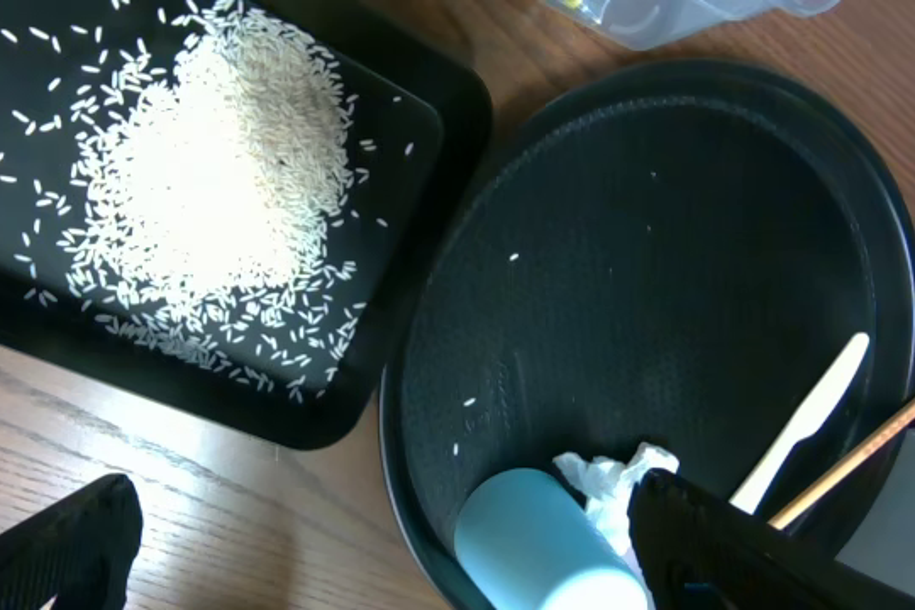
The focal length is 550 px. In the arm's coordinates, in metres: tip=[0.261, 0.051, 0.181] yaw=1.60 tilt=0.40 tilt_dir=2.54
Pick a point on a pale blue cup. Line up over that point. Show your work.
Pale blue cup: at (539, 560)
Going straight down, the gripper lands at: (293, 323)
Gap right in the picture: about 0.100 m
Gap up in the picture: about -0.096 m
Picture right, in the arm's axes = (cos(yaw), sin(yaw)) = (cos(1.60), sin(1.60)) = (-0.029, 1.000)
Picture up, in the arm's axes = (-sin(yaw), cos(yaw)) = (-1.000, -0.029)
Move = gap right * picture right + gap up * picture up = 0.100 * (-0.029, 1.000) + (-0.096) * (-1.000, -0.029) = (0.093, 0.103) m
Goal = tip + move = (0.261, 0.051) + (0.093, 0.103) = (0.354, 0.154) m
Distance to move = sqrt(0.093^2 + 0.103^2) = 0.139 m
Already lined up (within 0.02 m)? 0.139 >= 0.02, so no
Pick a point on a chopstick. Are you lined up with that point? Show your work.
Chopstick: at (802, 499)
Going straight down, the gripper lands at: (293, 323)
Gap right in the picture: about 0.328 m
Gap up in the picture: about -0.124 m
Picture right, in the arm's axes = (cos(yaw), sin(yaw)) = (cos(1.60), sin(1.60)) = (-0.029, 1.000)
Picture up, in the arm's axes = (-sin(yaw), cos(yaw)) = (-1.000, -0.029)
Move = gap right * picture right + gap up * picture up = 0.328 * (-0.029, 1.000) + (-0.124) * (-1.000, -0.029) = (0.114, 0.332) m
Goal = tip + move = (0.261, 0.051) + (0.114, 0.332) = (0.375, 0.383) m
Distance to move = sqrt(0.114^2 + 0.332^2) = 0.351 m
Lined up (within 0.02 m)? 0.351 >= 0.02, so no
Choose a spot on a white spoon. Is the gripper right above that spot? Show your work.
White spoon: at (820, 400)
Going straight down, the gripper lands at: (293, 323)
Gap right in the picture: about 0.341 m
Gap up in the picture: about -0.060 m
Picture right, in the arm's axes = (cos(yaw), sin(yaw)) = (cos(1.60), sin(1.60)) = (-0.029, 1.000)
Picture up, in the arm's axes = (-sin(yaw), cos(yaw)) = (-1.000, -0.029)
Move = gap right * picture right + gap up * picture up = 0.341 * (-0.029, 1.000) + (-0.060) * (-1.000, -0.029) = (0.050, 0.343) m
Goal = tip + move = (0.261, 0.051) + (0.050, 0.343) = (0.311, 0.394) m
Distance to move = sqrt(0.050^2 + 0.343^2) = 0.347 m
Lined up (within 0.02 m)? 0.347 >= 0.02, so no
